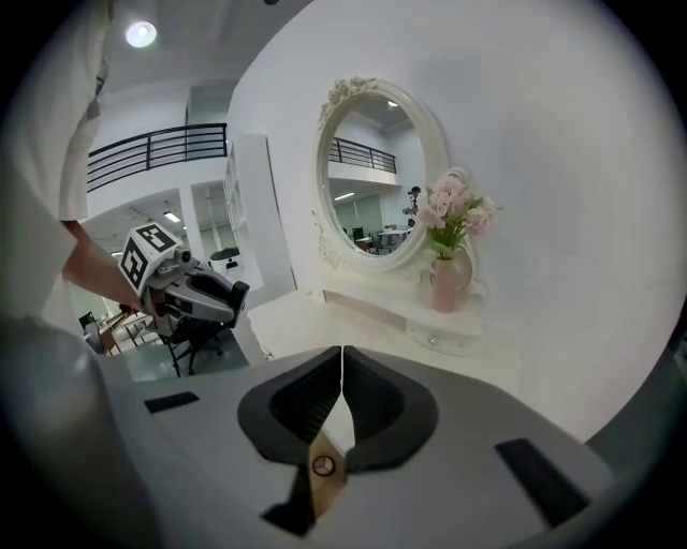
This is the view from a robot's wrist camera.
is the point at 473,183 closer than 0.2m to the camera
True or false?

false

What depth would a depth sensor at the camera report for the point at 386,305? Reply in plain English.

Judging by eye, the point at 386,305 is 0.468m from the camera.

Which of the point at 203,362 and the point at 383,123 is the camera farther from? Reply in plain English.

As for the point at 203,362 and the point at 383,123, the farther away is the point at 203,362.

Given 0.3m, is the point at 433,281 nearer the camera than that? True or false?

false

